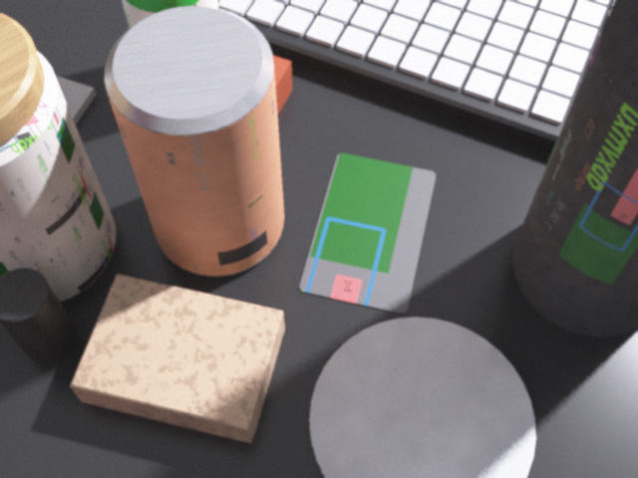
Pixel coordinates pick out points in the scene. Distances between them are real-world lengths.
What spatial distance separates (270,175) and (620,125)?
0.149 m

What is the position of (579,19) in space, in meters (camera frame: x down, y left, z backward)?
(-0.126, -0.150, -0.476)

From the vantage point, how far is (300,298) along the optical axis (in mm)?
405

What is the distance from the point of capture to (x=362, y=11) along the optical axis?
479mm

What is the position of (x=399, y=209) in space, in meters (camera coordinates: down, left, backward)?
(-0.015, -0.042, -0.430)

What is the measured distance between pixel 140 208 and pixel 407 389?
0.547ft

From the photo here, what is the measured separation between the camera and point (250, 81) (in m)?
0.316

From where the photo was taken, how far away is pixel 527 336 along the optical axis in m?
0.395

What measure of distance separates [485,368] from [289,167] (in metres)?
0.149

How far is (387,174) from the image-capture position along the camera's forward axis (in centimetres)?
44.1

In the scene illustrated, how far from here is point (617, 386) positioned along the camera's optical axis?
38.3cm

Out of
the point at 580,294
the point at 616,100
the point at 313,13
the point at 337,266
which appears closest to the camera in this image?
the point at 616,100

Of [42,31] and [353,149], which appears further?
[42,31]

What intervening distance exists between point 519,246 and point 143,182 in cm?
18.1

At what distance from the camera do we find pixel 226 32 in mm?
329

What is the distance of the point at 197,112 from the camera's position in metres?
0.309

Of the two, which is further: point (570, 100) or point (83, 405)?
point (570, 100)
